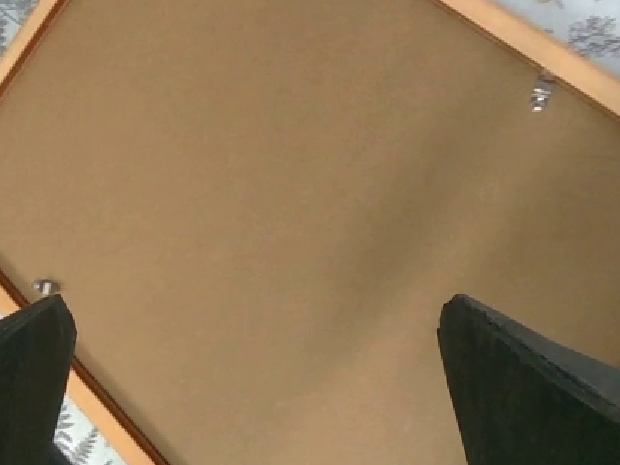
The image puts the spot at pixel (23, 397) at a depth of 114 millimetres.
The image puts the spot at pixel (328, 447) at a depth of 365 millimetres.
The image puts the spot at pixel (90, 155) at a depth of 420 millimetres.
